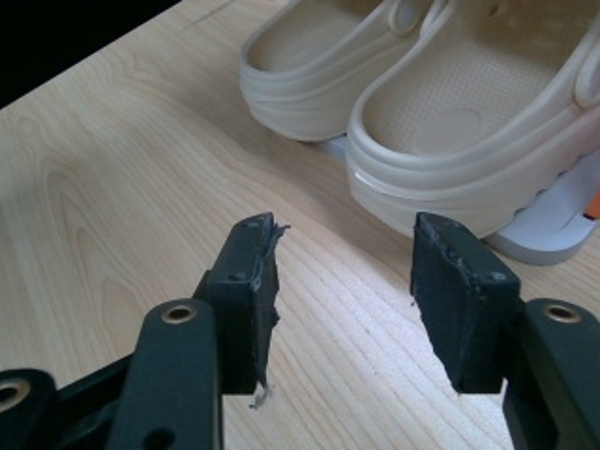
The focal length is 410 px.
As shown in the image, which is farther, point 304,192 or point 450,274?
point 304,192

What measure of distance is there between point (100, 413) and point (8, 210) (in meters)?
0.342

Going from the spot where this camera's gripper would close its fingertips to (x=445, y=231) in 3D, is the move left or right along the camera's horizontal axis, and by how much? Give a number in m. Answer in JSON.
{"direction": "right", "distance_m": 0.021}

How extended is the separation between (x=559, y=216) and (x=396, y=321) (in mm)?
92

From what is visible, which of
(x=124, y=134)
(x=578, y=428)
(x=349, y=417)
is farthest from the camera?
(x=124, y=134)

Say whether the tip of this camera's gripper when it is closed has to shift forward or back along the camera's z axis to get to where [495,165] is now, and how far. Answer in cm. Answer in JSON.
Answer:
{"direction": "forward", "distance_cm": 4.9}

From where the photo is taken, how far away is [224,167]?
29.4 cm

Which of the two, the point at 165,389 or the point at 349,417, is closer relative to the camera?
the point at 165,389

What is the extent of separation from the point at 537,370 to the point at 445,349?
2.3 centimetres

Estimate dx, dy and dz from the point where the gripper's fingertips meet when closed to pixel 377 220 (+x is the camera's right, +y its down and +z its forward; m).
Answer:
(0.032, -0.009, 0.119)

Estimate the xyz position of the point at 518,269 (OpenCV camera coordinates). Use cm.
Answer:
(10.5, 2.1, 19.2)

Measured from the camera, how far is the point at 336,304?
0.207m

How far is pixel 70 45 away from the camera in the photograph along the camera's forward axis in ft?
1.600

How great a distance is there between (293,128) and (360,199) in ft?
0.259

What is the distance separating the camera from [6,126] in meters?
0.425

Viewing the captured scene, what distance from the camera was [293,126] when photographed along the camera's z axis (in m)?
0.251

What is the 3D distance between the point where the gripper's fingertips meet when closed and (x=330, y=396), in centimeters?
9.9

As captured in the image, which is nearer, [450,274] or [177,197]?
[450,274]

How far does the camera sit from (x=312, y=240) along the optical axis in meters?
0.235

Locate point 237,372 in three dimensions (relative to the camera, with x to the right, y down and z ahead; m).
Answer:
(-0.012, 0.028, 0.077)

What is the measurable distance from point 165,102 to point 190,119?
4.5 cm

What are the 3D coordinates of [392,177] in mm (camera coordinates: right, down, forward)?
(39, -20, 170)

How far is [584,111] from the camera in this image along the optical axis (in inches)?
6.89

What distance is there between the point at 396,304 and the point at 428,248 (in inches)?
4.41

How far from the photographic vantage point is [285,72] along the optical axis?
22.8 centimetres

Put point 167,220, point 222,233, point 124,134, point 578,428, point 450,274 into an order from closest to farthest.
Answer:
point 578,428 < point 450,274 < point 222,233 < point 167,220 < point 124,134

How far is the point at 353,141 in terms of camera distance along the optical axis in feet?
0.605
